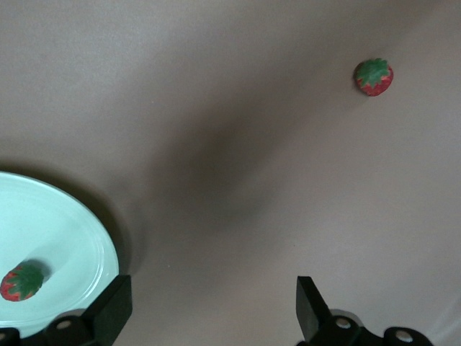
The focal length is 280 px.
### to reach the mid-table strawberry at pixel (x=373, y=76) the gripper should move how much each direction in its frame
That's 0.144 meters right, 0.147 meters up and 0.113 meters forward.

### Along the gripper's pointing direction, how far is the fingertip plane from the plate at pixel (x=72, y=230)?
0.096 meters more.

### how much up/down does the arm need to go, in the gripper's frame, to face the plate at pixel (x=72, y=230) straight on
Shift 0.003 meters up to line up.

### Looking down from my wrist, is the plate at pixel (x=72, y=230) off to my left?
Yes.

